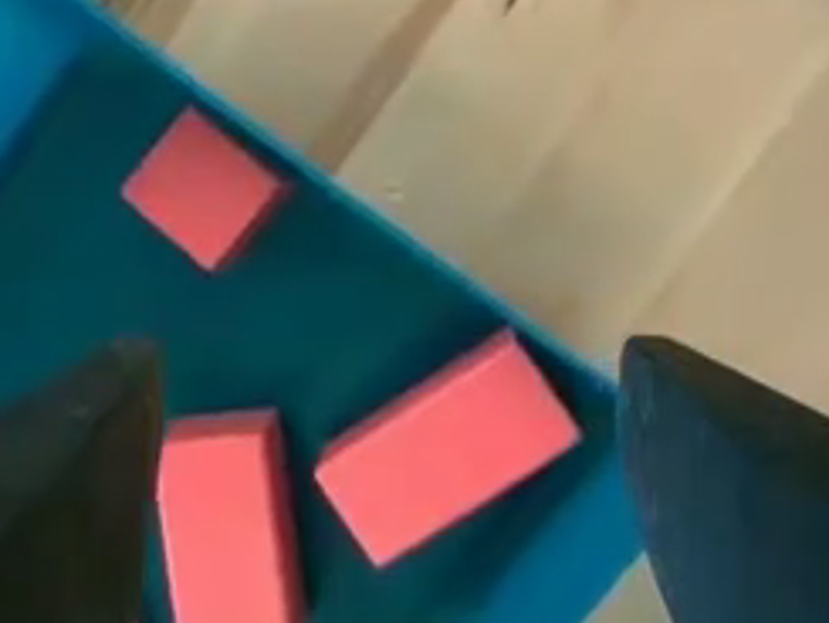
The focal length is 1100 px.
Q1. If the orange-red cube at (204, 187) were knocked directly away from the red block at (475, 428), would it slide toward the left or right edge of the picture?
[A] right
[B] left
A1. [B]

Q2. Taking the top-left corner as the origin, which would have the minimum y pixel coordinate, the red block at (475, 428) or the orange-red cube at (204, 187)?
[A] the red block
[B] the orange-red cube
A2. [B]

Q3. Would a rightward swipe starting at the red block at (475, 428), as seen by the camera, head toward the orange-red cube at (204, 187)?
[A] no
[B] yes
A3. [A]

